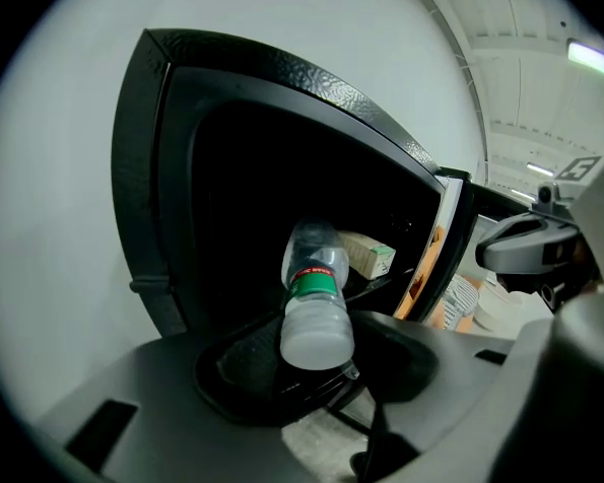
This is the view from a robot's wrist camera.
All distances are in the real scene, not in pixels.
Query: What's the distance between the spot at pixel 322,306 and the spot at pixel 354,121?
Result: 113 mm.
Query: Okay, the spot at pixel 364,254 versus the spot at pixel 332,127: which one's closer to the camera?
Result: The spot at pixel 332,127.
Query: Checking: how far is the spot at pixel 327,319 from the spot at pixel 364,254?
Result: 145 mm.
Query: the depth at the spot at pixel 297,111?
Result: 59 mm.
